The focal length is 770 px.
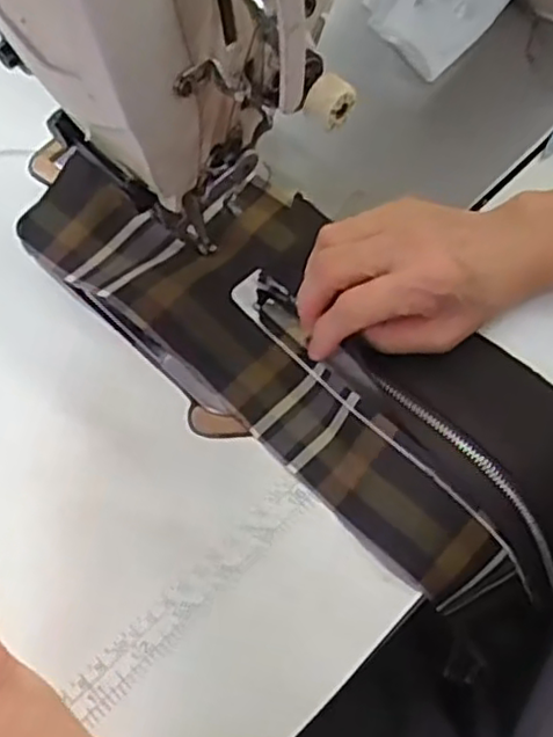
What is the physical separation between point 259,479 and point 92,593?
95 mm

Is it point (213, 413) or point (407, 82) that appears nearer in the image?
point (213, 413)

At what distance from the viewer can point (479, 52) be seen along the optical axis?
493 mm

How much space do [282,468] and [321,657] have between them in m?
0.09

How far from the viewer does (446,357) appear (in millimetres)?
396

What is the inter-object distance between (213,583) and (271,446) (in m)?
0.07

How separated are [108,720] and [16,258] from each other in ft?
0.83

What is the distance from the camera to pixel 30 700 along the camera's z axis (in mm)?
281

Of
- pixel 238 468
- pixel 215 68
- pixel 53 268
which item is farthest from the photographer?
pixel 53 268

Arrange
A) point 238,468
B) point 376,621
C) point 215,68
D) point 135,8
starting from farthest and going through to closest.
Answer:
point 238,468, point 376,621, point 215,68, point 135,8

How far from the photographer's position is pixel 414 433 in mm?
369

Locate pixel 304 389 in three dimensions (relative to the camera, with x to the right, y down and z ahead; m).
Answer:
(0.015, 0.012, 0.398)

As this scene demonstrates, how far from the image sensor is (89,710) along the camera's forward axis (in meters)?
0.34

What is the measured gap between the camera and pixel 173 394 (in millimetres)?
402

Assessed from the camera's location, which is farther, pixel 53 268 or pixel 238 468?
pixel 53 268

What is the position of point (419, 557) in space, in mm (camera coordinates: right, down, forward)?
(67, 89, 352)

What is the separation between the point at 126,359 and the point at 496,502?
20.3 centimetres

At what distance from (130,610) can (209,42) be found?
0.24m

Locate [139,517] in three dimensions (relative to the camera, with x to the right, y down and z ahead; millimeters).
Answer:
(-66, 73, 374)

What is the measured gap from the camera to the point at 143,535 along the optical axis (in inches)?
14.56

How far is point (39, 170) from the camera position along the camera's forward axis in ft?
1.54

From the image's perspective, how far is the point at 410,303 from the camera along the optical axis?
0.36 metres

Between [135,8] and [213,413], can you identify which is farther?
[213,413]
